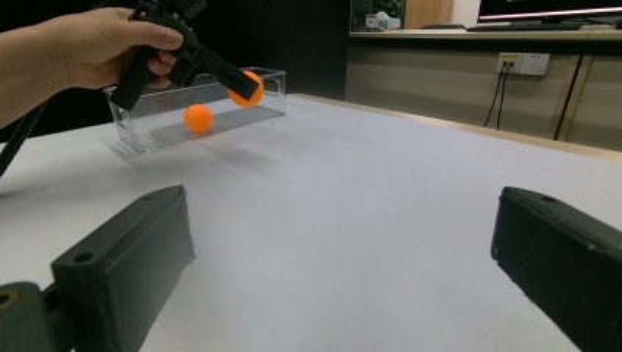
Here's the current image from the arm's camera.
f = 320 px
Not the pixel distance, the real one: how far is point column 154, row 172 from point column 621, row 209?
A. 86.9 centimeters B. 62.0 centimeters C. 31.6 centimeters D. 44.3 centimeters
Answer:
D.
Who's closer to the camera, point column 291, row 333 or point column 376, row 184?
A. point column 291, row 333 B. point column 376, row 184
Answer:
A.
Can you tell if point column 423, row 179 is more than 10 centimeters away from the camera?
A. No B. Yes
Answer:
B.
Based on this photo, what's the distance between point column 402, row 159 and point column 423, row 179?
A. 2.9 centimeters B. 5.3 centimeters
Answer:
B.
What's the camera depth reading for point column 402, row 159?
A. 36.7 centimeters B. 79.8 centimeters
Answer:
A.
